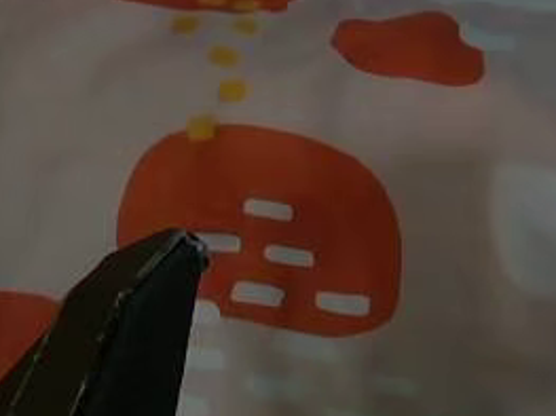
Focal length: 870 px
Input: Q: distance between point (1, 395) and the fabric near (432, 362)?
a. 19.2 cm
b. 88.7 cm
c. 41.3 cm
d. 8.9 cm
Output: a
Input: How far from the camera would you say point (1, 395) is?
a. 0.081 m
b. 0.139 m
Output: a
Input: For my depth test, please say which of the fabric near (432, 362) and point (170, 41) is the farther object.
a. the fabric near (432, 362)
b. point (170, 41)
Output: b
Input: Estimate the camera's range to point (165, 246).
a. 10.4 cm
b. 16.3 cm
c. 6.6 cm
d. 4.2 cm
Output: a
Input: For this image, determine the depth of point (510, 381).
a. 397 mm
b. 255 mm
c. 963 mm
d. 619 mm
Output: b
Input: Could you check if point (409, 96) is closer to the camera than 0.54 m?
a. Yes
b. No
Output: a
